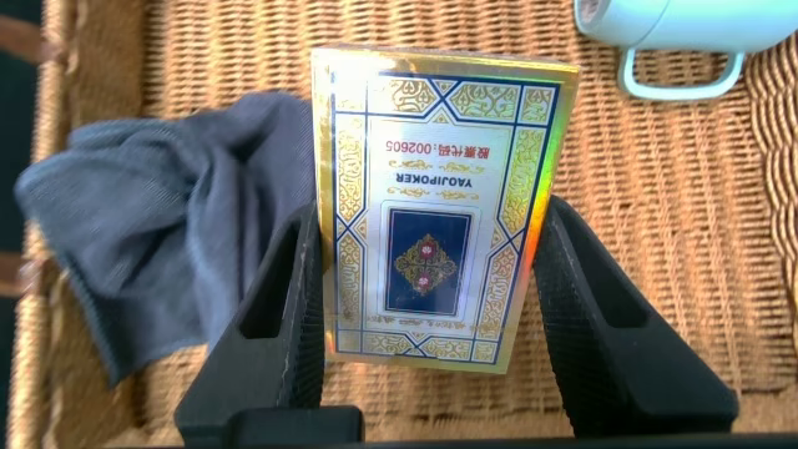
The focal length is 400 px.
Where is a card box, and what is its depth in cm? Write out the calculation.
Location: (429, 137)
Opposite edges: (319, 200), (544, 219)
Span in pixels = sqrt((544 - 319)^2 + (219 - 200)^2) = 226 px
Real span: about 5.7 cm
Distance from the camera = focal length * real span / span in pixels = 400 * 5.7 / 226 = 10.1 cm
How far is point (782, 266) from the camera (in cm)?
23.5
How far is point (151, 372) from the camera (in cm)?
22.3
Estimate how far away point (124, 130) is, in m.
0.180
